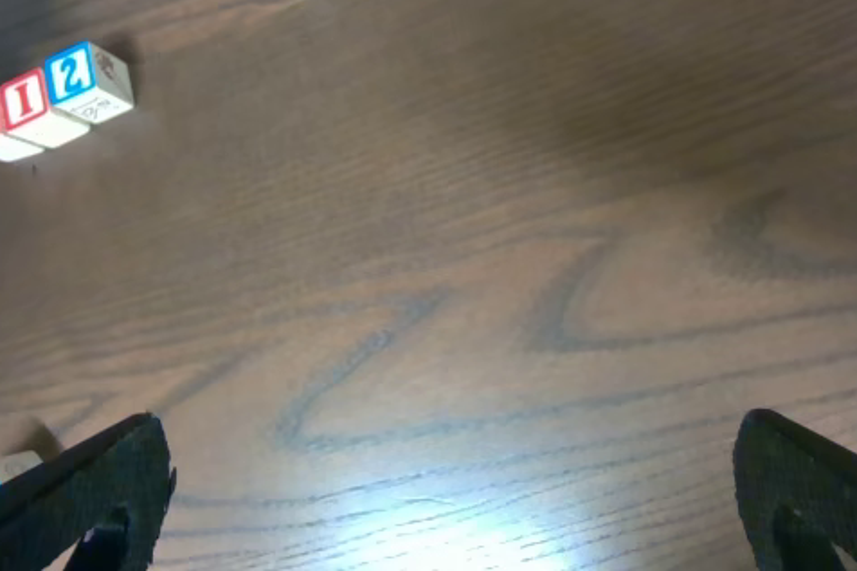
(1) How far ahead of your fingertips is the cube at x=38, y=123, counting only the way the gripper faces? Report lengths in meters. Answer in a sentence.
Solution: For the fingertips to be even with the cube at x=38, y=123, the arm must advance 0.24 meters.
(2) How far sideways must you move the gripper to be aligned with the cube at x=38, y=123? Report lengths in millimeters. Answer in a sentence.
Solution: Centering the tool tip on the cube at x=38, y=123 calls for a sideways translation of 224 millimeters left.
